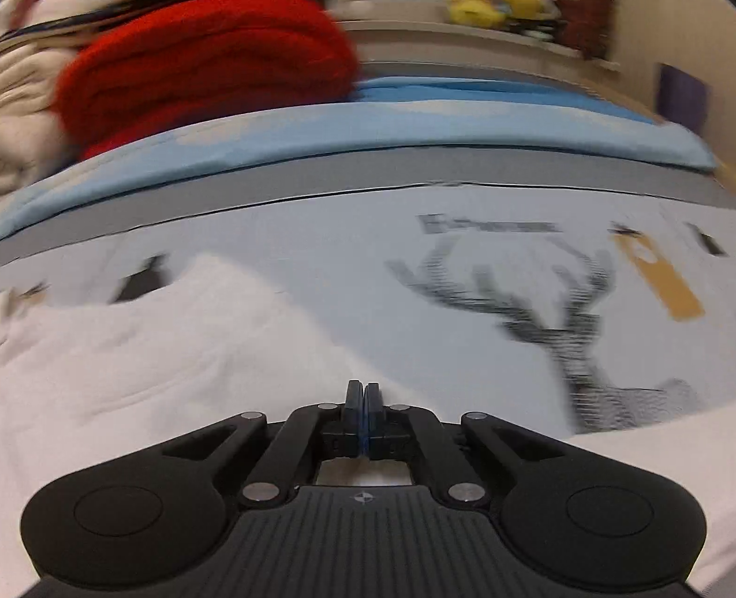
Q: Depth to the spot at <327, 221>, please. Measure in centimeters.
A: 28.1
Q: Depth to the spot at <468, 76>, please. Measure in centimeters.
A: 74.3
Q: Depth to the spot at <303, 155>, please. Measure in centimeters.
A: 38.1
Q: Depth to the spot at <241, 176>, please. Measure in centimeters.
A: 35.6
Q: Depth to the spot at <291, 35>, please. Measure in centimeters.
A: 41.0
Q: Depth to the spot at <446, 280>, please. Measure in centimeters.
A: 22.7
